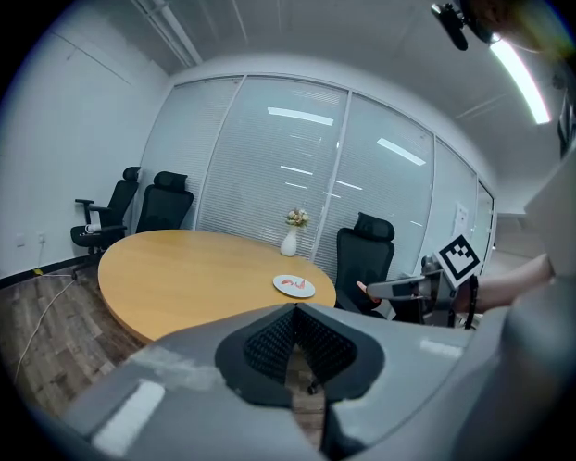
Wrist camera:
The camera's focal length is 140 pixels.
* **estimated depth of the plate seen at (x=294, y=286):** 479 mm
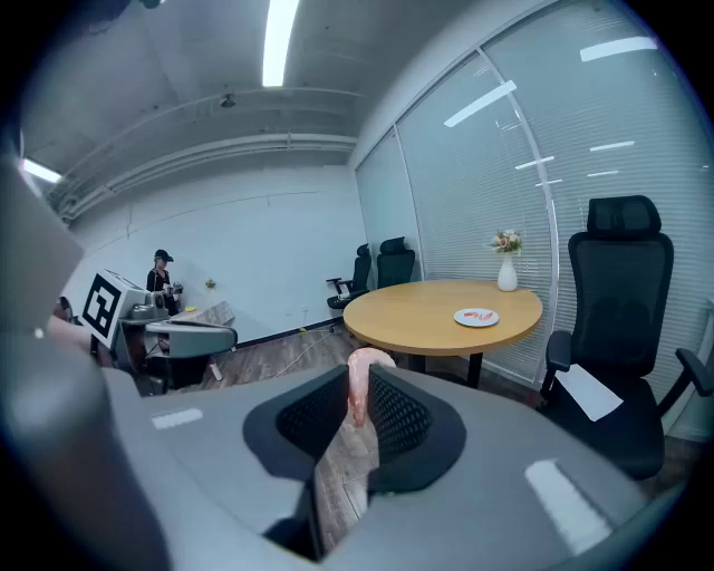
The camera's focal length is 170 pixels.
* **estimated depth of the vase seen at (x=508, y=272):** 680 mm
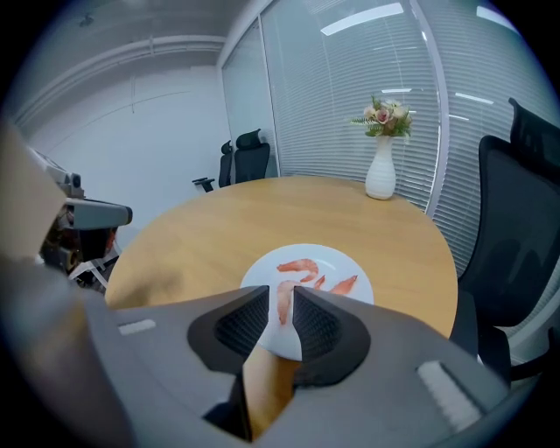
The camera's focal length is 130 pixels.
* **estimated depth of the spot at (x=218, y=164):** 1865 mm
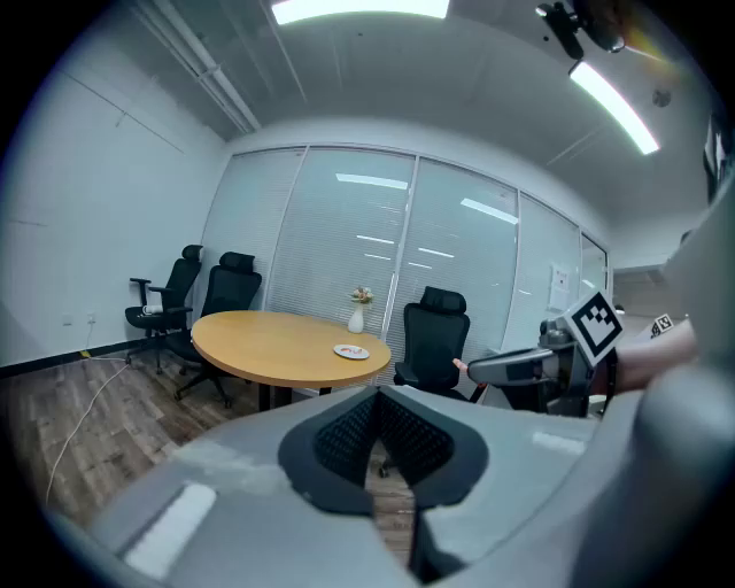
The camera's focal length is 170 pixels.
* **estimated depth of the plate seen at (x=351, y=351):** 726 mm
